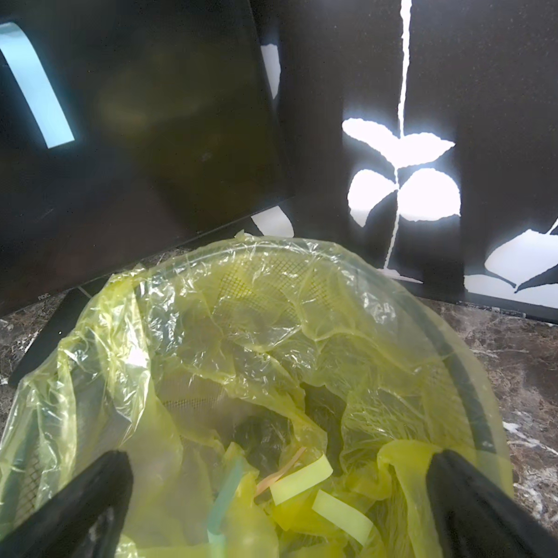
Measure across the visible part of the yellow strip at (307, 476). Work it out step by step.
Physical size ≈ 6.6 cm
Endpoints: (272, 496), (330, 464)
Apparent size = √((330 − 272)² + (496 − 464)²) = 66 px
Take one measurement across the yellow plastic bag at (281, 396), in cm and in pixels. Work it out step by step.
Physical size ≈ 24.4 cm
Endpoints: (16, 396), (493, 396)
Apparent size = 493 − 16 = 477 px
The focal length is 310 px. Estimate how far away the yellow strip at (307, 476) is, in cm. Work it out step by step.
Distance = focal length × physical size / apparent size = 310 × 6.6 / 66 = 31.0 cm
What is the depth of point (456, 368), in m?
0.15
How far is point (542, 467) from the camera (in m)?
0.34
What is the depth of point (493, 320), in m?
0.44
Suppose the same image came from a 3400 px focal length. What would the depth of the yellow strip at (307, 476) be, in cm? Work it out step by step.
Distance = focal length × physical size / apparent size = 3400 × 6.6 / 66 = 340.0 cm
